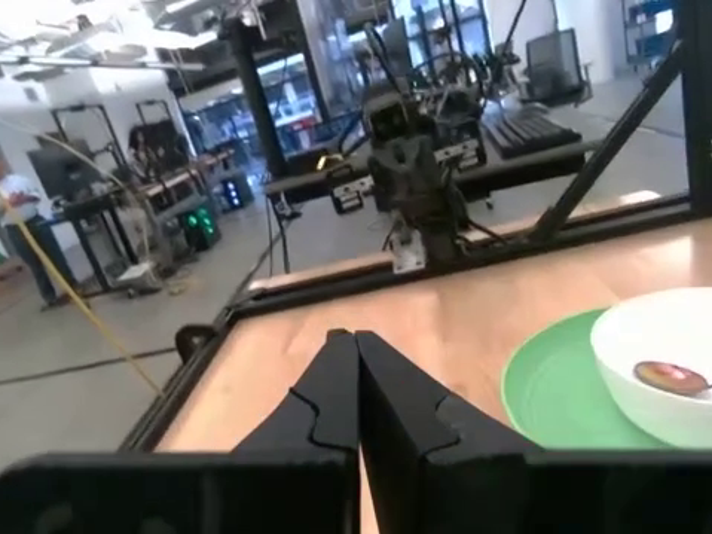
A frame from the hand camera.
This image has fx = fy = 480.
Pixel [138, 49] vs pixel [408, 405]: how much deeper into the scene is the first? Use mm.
4791 millimeters, approximately.
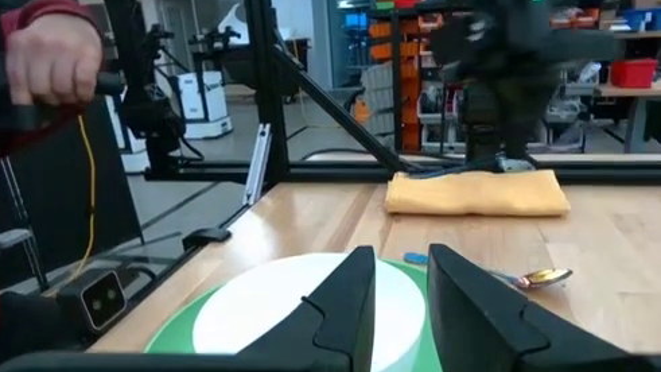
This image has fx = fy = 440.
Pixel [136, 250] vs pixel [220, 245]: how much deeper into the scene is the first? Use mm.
1930 millimeters, approximately.
